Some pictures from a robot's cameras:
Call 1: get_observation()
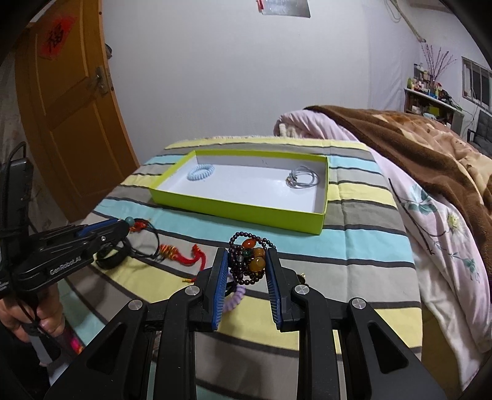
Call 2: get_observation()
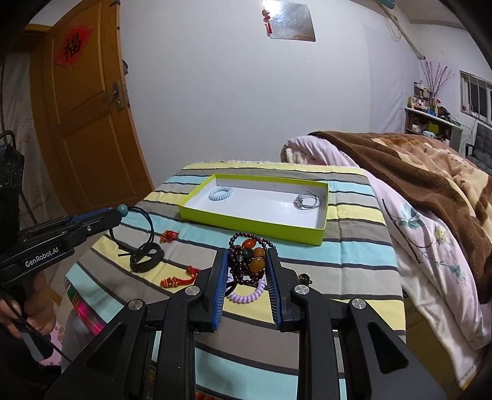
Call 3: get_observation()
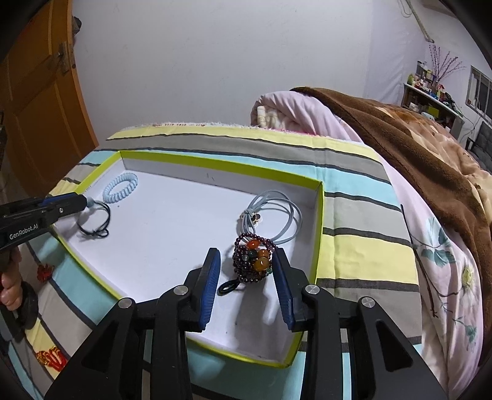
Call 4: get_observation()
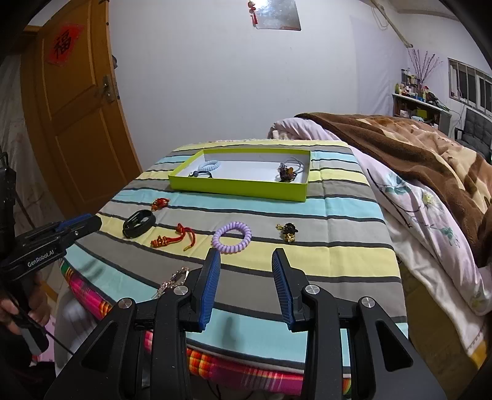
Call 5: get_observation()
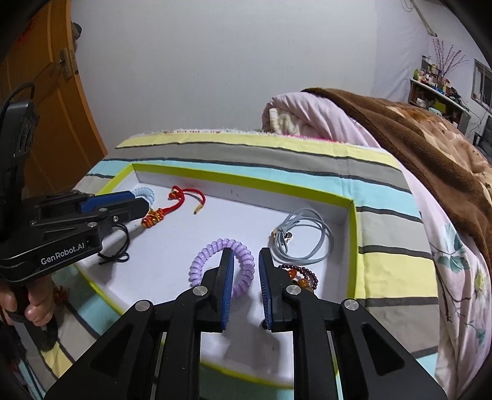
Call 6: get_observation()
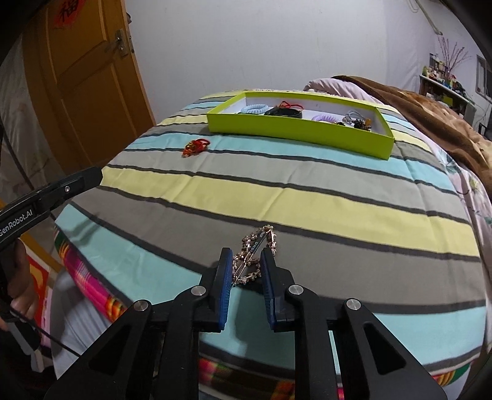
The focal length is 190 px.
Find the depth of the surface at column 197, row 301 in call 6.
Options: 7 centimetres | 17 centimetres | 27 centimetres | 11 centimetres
7 centimetres
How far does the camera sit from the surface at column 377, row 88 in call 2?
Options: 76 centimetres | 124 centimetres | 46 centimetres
124 centimetres
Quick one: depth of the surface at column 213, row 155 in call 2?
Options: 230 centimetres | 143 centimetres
143 centimetres
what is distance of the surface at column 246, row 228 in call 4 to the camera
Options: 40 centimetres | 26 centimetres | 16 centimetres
26 centimetres
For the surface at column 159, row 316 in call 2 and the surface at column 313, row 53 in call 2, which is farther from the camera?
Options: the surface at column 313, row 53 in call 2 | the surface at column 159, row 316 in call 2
the surface at column 313, row 53 in call 2
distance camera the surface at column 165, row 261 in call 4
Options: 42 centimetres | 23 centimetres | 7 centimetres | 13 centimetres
23 centimetres
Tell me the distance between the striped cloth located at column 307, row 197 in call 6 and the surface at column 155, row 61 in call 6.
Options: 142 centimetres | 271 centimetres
142 centimetres
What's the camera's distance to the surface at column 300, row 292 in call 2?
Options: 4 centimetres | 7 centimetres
7 centimetres
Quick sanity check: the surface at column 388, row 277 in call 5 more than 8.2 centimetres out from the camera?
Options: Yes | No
Yes
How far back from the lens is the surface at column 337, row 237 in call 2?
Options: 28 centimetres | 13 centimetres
28 centimetres
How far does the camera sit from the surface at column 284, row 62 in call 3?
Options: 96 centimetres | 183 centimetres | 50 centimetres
96 centimetres
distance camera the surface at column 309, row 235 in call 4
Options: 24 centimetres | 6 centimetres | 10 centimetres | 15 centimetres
24 centimetres
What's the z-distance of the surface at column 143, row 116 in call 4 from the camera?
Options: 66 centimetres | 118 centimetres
118 centimetres
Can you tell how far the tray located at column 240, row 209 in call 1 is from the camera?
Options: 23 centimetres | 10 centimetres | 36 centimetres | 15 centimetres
23 centimetres
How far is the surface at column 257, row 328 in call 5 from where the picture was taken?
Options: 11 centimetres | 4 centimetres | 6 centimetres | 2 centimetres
11 centimetres
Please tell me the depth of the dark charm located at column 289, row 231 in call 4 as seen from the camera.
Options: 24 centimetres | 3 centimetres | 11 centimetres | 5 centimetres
24 centimetres
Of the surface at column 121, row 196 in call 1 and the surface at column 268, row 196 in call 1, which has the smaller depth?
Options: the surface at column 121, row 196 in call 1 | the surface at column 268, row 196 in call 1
the surface at column 268, row 196 in call 1
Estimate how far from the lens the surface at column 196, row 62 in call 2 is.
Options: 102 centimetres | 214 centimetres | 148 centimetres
102 centimetres
